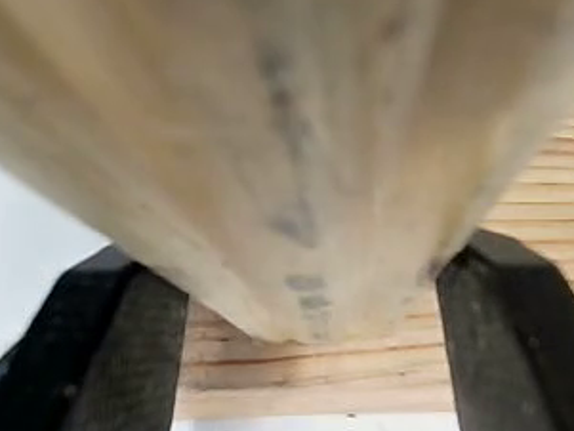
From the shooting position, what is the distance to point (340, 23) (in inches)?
1.57

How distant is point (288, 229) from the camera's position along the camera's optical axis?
2.44 inches

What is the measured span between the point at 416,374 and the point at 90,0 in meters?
0.116

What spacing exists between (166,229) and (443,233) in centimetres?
3.3

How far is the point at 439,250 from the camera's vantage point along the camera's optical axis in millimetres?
77

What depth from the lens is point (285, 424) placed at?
0.147 meters

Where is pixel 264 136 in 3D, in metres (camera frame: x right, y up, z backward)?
(-0.002, 0.007, -0.050)

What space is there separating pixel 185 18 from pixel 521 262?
5.6 centimetres

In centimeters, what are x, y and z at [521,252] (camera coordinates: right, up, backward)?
(3.3, -0.5, -8.0)

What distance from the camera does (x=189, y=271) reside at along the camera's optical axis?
2.95 inches

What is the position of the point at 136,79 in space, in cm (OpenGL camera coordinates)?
(-1.1, 1.0, -4.5)

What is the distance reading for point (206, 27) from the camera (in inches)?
1.58

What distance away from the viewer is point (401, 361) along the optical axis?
132mm

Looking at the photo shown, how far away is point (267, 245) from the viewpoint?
0.065 metres

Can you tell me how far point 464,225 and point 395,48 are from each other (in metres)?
0.034

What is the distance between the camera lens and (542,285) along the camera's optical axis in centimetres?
7.1
